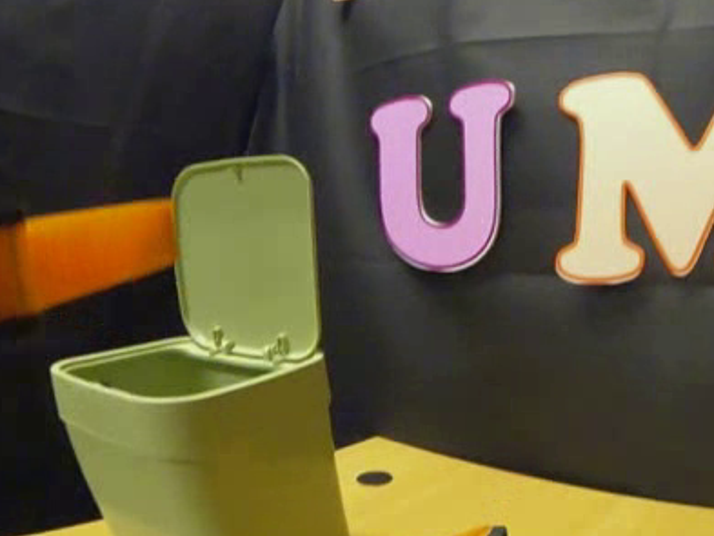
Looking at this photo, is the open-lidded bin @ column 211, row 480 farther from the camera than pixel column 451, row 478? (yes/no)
no
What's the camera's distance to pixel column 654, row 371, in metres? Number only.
0.64
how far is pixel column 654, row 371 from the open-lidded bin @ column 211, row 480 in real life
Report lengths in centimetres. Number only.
54
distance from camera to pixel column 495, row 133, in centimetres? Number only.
79
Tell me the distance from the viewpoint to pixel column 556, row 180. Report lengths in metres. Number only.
0.73
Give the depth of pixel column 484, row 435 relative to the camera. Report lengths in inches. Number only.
33
